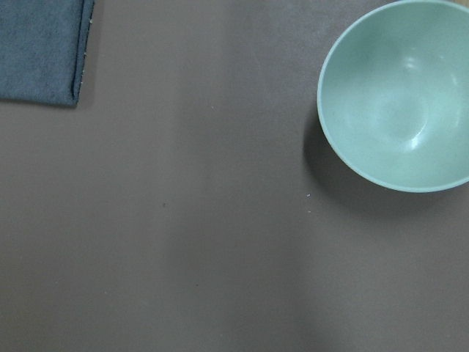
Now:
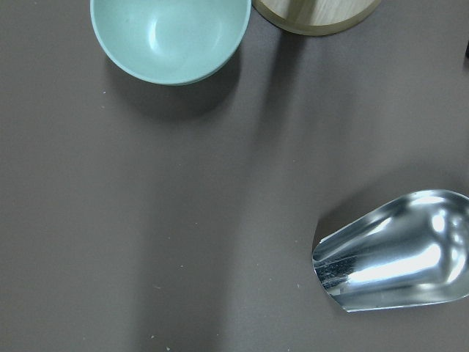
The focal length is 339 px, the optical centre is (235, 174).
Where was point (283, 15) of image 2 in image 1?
out of view
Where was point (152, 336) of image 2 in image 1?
out of view
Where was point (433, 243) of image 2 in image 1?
out of view
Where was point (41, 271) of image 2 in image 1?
out of view
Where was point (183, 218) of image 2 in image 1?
[432, 332]
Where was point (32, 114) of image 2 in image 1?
[229, 230]
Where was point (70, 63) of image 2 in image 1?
[264, 167]
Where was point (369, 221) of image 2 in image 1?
out of view
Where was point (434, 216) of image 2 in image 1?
out of view
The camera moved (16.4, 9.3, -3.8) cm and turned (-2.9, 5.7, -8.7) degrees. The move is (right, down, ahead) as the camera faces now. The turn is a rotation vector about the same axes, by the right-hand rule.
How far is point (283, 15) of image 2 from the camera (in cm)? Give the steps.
In image 1: out of view, so can't triangulate
Estimated depth ≈ 32.1 cm
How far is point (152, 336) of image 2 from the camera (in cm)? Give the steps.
In image 1: out of view, so can't triangulate
Estimated depth ≈ 33.5 cm
